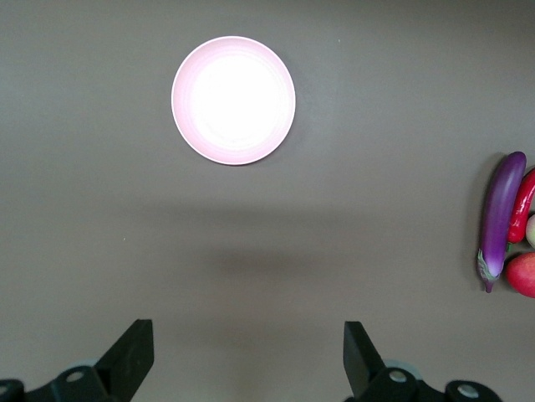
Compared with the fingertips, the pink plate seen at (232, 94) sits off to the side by 5.1 cm left.
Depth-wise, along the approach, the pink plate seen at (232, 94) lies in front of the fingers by 38.1 cm.
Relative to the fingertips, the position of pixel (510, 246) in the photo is higher.
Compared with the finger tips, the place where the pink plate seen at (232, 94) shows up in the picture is higher.
